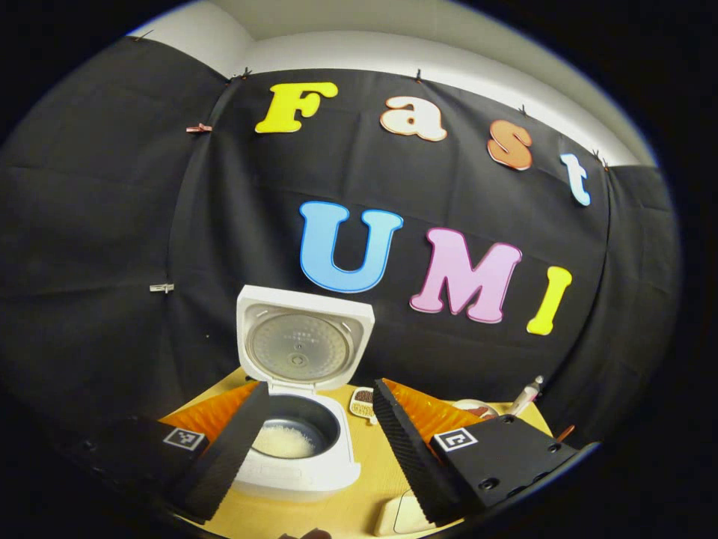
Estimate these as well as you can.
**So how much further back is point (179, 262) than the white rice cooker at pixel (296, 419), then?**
About 30.2 cm.

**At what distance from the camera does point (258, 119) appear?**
I'd estimate 72.0 cm.

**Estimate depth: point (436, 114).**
That's 67.4 cm.

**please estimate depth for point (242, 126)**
Close to 72.1 cm.

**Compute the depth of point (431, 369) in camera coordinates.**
75.6 cm from the camera.

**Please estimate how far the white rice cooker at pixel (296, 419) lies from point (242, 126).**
~114.3 cm

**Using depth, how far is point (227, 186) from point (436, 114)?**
Roughly 84.0 cm in a straight line.

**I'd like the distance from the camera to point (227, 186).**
73.7 cm, roughly.

